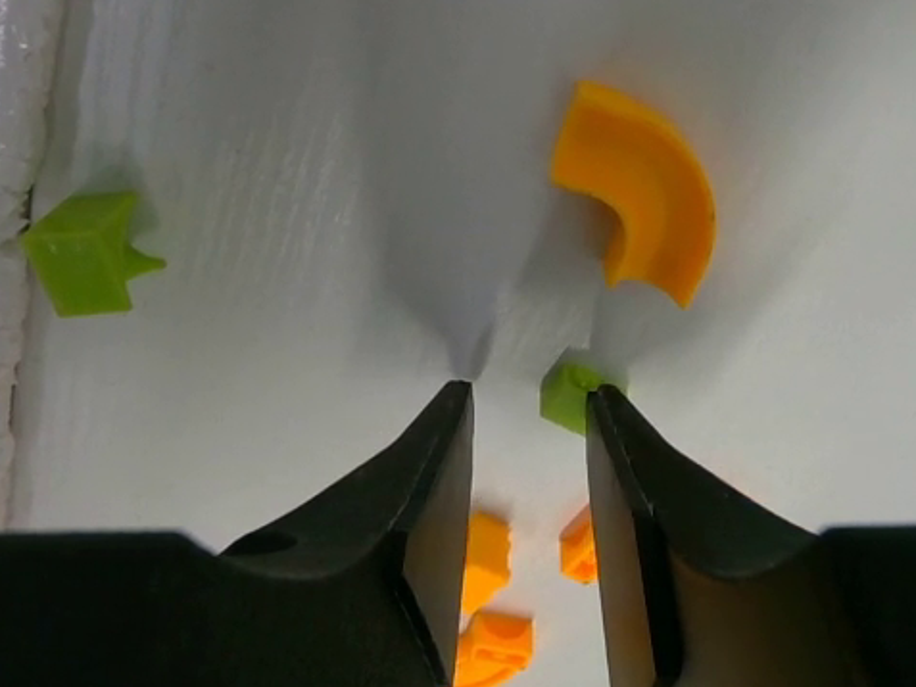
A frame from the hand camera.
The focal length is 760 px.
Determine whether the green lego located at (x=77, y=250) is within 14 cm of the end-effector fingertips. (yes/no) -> yes
